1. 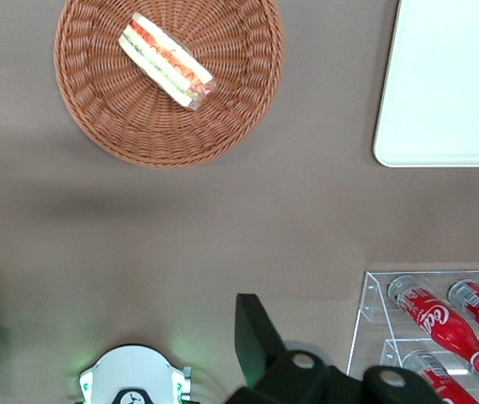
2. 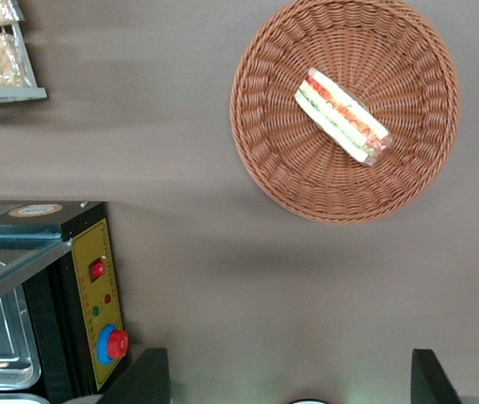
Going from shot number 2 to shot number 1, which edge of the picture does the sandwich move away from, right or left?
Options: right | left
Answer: right
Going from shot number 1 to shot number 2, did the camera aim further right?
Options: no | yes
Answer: no
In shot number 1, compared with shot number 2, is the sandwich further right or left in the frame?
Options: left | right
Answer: left
